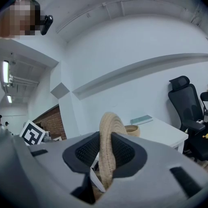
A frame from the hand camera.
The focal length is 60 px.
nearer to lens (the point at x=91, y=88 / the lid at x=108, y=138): the lid at x=108, y=138
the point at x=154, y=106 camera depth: 0.707 m
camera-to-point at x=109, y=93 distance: 0.923 m
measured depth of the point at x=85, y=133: 0.986 m
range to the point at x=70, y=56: 1.025 m
